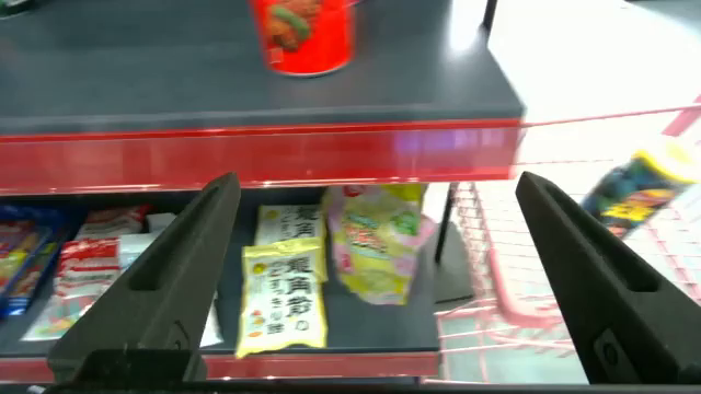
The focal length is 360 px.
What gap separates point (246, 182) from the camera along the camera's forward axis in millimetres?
226

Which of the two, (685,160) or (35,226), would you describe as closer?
(685,160)

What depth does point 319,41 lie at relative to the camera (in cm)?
22.9

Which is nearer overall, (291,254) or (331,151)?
(331,151)

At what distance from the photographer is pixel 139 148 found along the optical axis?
217mm

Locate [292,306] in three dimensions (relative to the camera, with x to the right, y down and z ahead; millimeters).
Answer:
(-79, 158, 519)

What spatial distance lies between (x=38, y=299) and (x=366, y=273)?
0.521 meters

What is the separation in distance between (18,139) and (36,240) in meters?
0.525

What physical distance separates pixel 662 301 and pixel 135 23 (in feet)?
1.420

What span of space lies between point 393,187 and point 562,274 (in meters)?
0.378

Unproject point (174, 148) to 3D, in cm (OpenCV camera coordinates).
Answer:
(-10.5, -3.0, 21.8)

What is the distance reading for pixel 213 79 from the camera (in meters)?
0.252

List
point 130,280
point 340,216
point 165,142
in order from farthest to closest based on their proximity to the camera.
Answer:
point 340,216 → point 165,142 → point 130,280

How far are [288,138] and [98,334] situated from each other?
6.33 inches

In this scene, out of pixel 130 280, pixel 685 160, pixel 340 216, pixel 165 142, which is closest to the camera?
pixel 130 280

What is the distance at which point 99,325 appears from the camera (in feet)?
0.228

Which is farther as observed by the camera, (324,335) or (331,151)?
(324,335)

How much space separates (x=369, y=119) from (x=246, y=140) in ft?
0.245

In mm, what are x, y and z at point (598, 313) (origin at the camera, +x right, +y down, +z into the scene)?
(58, 27, 82)

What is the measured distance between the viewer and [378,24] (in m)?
0.315

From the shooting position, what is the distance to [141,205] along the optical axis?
66.6cm

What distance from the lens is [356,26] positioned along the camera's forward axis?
1.020 feet

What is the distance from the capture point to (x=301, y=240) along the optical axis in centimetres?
59.8
